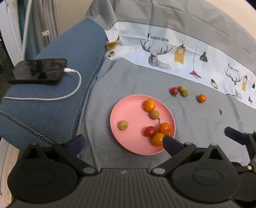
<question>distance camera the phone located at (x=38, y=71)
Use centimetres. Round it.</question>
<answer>20</answer>
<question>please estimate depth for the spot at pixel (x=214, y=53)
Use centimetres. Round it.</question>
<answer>53</answer>
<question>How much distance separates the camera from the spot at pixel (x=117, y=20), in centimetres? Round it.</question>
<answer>48</answer>
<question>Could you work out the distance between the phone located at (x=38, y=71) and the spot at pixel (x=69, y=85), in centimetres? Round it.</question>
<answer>8</answer>
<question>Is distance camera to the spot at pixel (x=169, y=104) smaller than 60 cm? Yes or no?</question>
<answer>yes</answer>
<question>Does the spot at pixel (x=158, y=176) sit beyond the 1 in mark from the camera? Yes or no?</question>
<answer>yes</answer>
